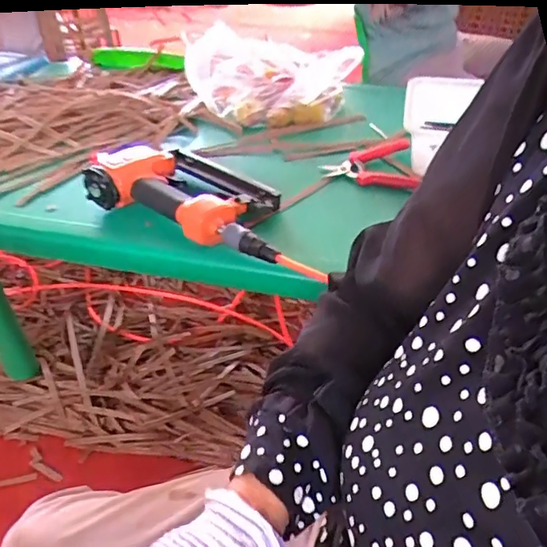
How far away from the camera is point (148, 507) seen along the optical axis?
0.436m

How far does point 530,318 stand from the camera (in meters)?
0.183

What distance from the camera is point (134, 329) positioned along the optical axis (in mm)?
1121

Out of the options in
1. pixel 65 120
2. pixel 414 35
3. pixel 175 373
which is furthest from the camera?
pixel 414 35

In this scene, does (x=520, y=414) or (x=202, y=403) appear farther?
(x=202, y=403)

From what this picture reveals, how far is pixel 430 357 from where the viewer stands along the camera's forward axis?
0.235m

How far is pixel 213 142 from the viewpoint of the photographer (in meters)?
0.761

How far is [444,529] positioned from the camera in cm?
19.9

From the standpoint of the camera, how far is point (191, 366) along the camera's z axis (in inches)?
40.71

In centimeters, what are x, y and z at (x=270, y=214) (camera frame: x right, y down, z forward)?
(-0.3, -7.4, 64.7)

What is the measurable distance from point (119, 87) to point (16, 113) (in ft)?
0.557

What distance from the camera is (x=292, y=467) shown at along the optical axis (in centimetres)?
28.7

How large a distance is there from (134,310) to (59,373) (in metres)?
0.219

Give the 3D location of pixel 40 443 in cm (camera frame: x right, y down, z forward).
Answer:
(-42.1, 30.7, 92.6)

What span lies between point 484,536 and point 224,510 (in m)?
0.138

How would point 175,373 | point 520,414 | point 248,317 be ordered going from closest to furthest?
point 520,414 → point 175,373 → point 248,317

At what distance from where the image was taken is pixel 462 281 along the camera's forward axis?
0.234m

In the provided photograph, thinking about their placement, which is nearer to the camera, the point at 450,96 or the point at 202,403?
the point at 450,96

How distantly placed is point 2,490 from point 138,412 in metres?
0.250

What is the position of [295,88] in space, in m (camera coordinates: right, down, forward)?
(0.035, -0.291, 0.807)

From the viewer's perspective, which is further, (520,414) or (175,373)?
(175,373)

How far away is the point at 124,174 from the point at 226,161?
0.164 m

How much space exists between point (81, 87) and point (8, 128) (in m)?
0.143
